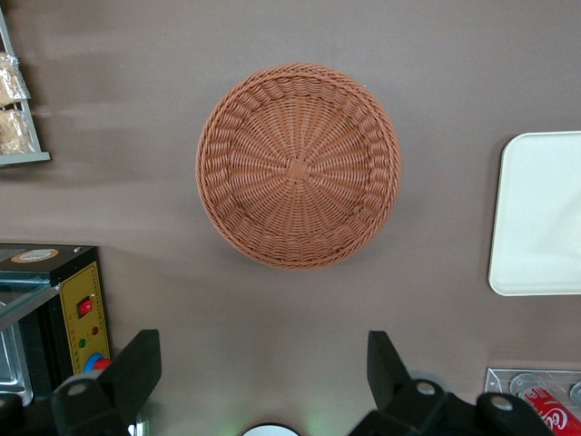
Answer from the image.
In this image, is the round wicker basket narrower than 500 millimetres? yep
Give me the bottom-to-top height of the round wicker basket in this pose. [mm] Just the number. 60
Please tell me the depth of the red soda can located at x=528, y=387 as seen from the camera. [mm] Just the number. 599
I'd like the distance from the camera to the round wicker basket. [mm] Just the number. 539
